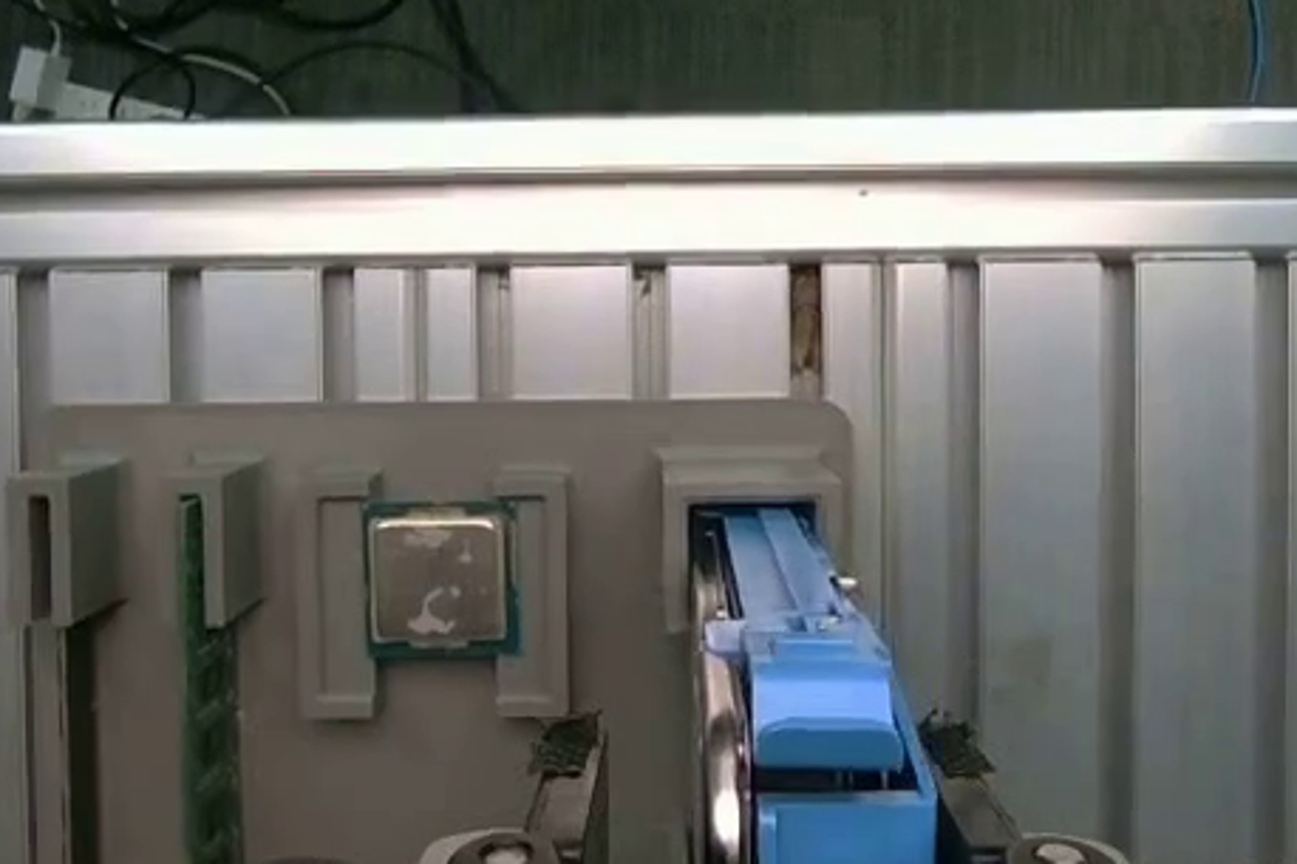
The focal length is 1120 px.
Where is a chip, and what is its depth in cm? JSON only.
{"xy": [437, 582], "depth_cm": 26.7}
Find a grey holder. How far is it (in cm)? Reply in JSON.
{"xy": [236, 545], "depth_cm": 26.3}
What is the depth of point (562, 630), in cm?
27.1
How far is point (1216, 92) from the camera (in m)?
1.101
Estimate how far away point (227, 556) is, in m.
0.260
